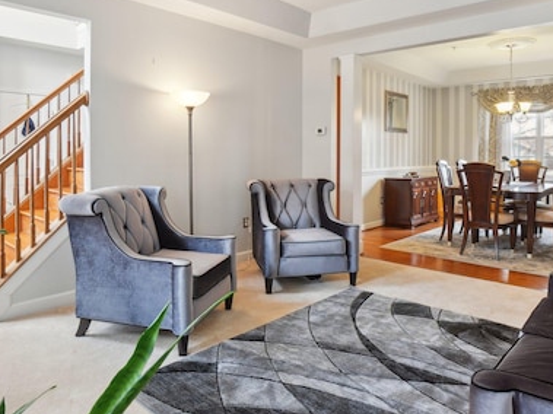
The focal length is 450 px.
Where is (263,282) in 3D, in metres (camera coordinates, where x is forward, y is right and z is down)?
(4.05, -0.12, 0.66)

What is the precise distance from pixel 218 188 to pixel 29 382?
2.52 m

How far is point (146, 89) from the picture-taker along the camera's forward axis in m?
3.80

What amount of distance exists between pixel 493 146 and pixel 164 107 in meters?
6.10

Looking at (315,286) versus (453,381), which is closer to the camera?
(453,381)

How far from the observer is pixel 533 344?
1.67 metres

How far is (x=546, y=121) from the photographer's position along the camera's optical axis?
7.23m

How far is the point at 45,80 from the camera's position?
6.08m

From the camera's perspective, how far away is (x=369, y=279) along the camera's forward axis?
415cm

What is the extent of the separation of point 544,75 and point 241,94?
5.31 m

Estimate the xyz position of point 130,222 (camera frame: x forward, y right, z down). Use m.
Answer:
(3.02, -0.98, 0.09)

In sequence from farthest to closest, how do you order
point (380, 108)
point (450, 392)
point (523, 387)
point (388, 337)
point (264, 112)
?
point (380, 108) > point (264, 112) > point (388, 337) > point (450, 392) > point (523, 387)

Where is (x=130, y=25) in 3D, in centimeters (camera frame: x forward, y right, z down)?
(365, -122, -152)

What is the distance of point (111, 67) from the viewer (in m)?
3.56

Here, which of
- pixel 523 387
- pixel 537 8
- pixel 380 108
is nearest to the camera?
pixel 523 387

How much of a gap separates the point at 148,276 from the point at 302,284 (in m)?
1.67

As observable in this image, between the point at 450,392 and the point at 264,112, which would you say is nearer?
the point at 450,392

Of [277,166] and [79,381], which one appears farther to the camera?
[277,166]

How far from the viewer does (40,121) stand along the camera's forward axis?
567 centimetres

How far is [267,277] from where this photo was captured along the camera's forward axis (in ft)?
12.3

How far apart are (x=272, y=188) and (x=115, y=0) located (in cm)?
209

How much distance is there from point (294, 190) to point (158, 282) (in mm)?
1966

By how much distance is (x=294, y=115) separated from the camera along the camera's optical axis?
5.24m
